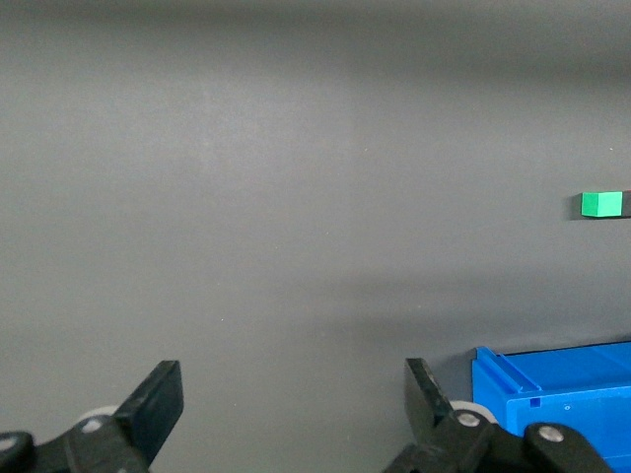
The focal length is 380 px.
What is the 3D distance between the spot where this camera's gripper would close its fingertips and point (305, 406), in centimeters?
50.1

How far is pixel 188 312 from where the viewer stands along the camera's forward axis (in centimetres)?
59.2

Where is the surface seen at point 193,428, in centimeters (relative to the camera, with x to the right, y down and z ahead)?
(-20.4, 30.6, 61.9)

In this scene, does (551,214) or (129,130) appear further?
(551,214)

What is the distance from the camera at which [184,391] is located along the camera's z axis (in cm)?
61.0

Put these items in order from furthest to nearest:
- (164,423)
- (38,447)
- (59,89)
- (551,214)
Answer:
(551,214), (59,89), (164,423), (38,447)

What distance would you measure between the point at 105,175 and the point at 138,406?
0.532 metres

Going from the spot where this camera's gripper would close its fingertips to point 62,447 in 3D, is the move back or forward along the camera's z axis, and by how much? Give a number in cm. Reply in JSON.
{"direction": "back", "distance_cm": 6.4}

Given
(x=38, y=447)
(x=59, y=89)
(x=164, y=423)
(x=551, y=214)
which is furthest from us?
(x=551, y=214)

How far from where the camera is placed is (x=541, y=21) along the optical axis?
21.45 inches

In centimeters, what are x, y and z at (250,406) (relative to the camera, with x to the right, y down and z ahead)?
(-11.0, 26.9, 61.7)

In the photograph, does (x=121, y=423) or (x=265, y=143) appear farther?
(x=265, y=143)

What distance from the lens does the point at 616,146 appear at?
0.573m

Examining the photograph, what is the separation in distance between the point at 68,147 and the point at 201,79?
21.8 cm

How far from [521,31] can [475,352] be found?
0.489 meters

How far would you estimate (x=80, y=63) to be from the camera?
53.5 centimetres

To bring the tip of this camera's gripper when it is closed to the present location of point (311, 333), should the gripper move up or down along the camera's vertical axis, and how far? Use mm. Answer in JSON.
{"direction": "down", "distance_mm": 84}

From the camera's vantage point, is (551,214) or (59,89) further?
(551,214)

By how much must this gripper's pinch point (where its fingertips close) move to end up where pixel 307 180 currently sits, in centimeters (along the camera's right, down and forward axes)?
(-0.7, -15.1, 40.4)

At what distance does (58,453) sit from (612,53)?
750 millimetres

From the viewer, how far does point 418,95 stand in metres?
0.555

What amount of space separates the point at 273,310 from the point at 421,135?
13.67 inches

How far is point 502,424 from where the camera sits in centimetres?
49.7

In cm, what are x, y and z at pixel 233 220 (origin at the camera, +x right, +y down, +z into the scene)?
(-12.8, -3.1, 57.4)

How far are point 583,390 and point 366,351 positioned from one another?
0.288 meters

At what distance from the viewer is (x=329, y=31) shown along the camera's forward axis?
0.539 m

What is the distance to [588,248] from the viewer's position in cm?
59.5
